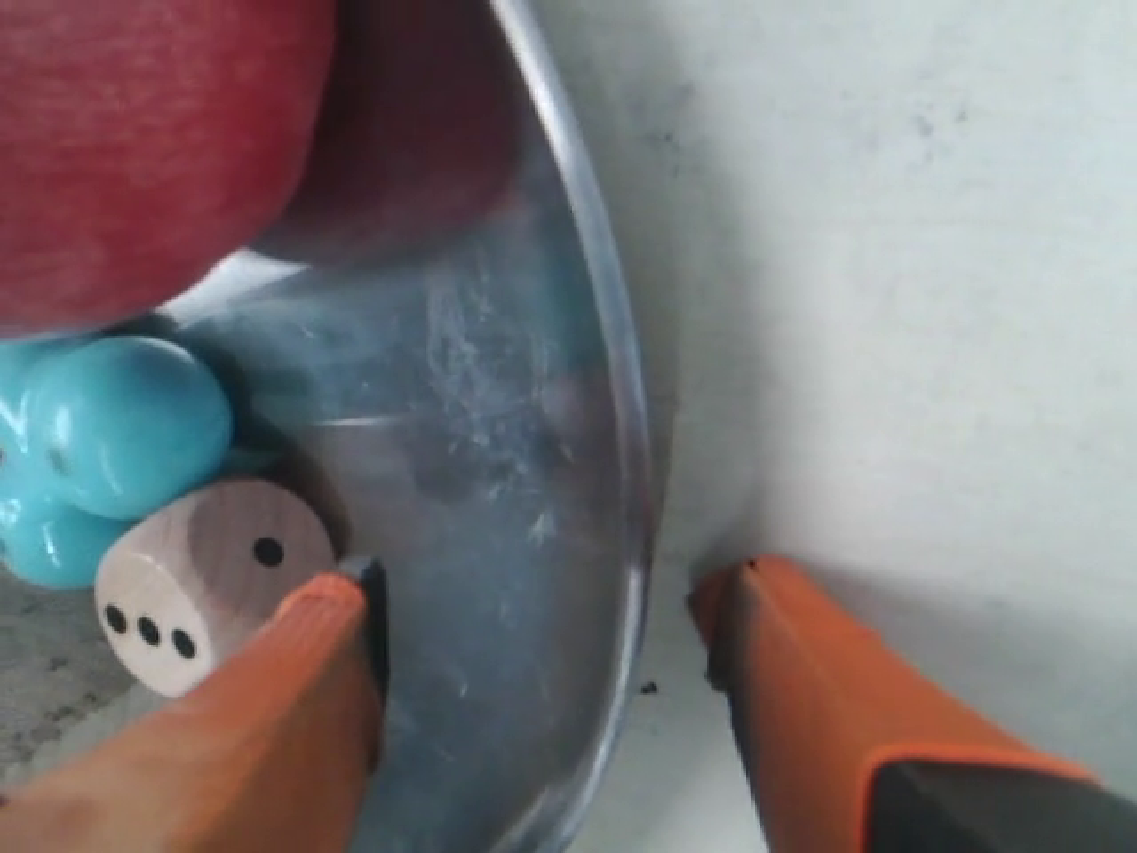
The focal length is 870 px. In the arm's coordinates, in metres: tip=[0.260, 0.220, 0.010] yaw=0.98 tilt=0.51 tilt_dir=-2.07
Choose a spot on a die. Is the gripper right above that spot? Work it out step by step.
Die: at (203, 573)
Going straight down, the gripper lands at: (590, 592)
Error right in the picture ≈ -0.055 m
Error up in the picture ≈ -0.003 m
Picture right, in the arm's axes = (cos(yaw), sin(yaw)) = (cos(0.98), sin(0.98)) = (0.557, 0.830)
Picture up, in the arm's axes = (-sin(yaw), cos(yaw)) = (-0.830, 0.557)
Move = error right * picture right + error up * picture up = -0.055 * (0.557, 0.830) + (-0.003) * (-0.830, 0.557) = (-0.028, -0.047) m
New position = tip + move = (0.260, 0.220) + (-0.028, -0.047) = (0.232, 0.173) m
Distance to move = sqrt((-0.028)^2 + (-0.047)^2) = 0.055 m
Lined up (within 0.02 m)? 0.055 >= 0.02, so no
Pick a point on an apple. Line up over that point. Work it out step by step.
Apple: at (160, 116)
Going straight down, the gripper lands at: (590, 592)
Error right in the picture ≈ -0.032 m
Error up in the picture ≈ 0.066 m
Picture right, in the arm's axes = (cos(yaw), sin(yaw)) = (cos(0.98), sin(0.98)) = (0.557, 0.830)
Picture up, in the arm's axes = (-sin(yaw), cos(yaw)) = (-0.830, 0.557)
Move = error right * picture right + error up * picture up = -0.032 * (0.557, 0.830) + 0.066 * (-0.830, 0.557) = (-0.073, 0.010) m
New position = tip + move = (0.260, 0.220) + (-0.073, 0.010) = (0.187, 0.230) m
Distance to move = sqrt((-0.073)^2 + 0.010^2) = 0.074 m
Lined up already (within 0.02 m)? 0.074 >= 0.02, so no
